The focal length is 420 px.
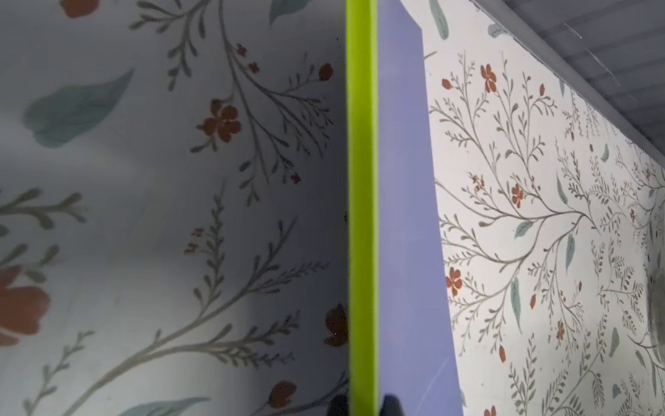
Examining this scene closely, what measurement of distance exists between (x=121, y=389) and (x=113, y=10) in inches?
4.01

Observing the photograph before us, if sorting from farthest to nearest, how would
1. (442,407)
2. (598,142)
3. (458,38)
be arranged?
(598,142), (458,38), (442,407)

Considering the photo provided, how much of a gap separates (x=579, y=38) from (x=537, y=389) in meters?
0.288

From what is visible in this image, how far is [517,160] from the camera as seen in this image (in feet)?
0.916

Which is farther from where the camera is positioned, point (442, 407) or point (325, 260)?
point (442, 407)

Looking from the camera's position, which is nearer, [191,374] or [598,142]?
[191,374]

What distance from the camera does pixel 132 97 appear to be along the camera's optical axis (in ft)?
0.421

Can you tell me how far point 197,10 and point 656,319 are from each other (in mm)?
543

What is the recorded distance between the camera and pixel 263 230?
0.154 meters

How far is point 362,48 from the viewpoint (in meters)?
0.067

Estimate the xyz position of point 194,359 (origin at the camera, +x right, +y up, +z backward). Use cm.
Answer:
(-4.2, -4.4, -13.7)

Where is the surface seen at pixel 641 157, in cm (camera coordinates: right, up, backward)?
(37.5, 5.7, -47.4)

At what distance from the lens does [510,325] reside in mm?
259

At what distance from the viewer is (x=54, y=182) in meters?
0.116

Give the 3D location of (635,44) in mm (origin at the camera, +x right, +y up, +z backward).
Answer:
(281, 142, -358)

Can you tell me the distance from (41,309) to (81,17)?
0.246 ft

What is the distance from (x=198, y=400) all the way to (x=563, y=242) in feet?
0.945

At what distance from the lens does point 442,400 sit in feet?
0.669

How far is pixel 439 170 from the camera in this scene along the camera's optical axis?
222 millimetres

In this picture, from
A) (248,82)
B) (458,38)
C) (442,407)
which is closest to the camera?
(248,82)

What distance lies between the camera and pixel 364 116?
69 millimetres
